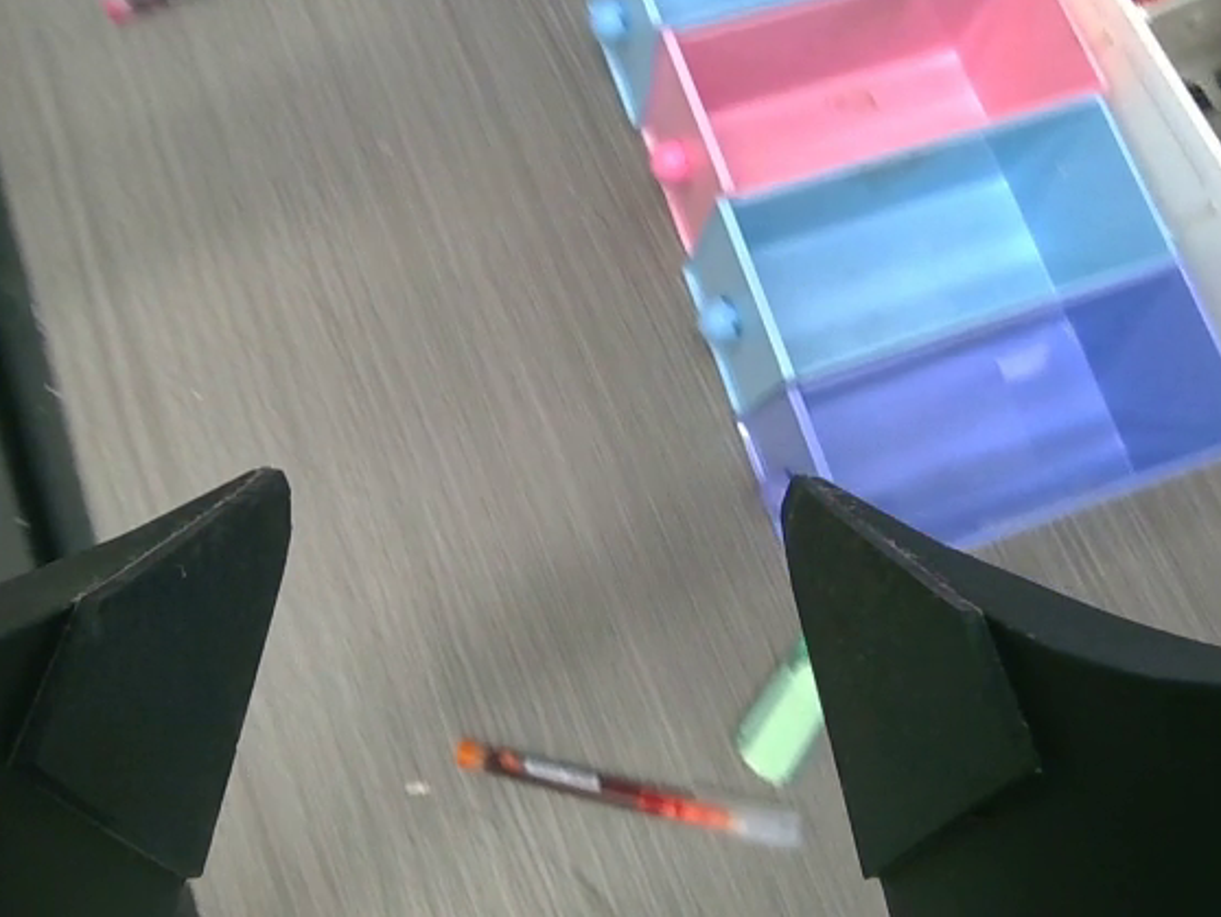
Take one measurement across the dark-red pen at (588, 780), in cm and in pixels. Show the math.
True size: about 14.5 cm
Opposite edges: (455, 747), (801, 834)
Size in pixels = sqrt((801 - 455)^2 + (834 - 747)^2) = 357 px
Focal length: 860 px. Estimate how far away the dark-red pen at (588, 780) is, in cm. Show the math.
Distance = focal length * true size / size in pixels = 860 * 14.5 / 357 = 34.9 cm
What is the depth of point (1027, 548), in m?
0.373
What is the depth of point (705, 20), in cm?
34.2
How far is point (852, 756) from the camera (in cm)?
11.7
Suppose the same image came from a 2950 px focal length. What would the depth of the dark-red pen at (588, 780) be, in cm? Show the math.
Distance = focal length * true size / size in pixels = 2950 * 14.5 / 357 = 119.8 cm
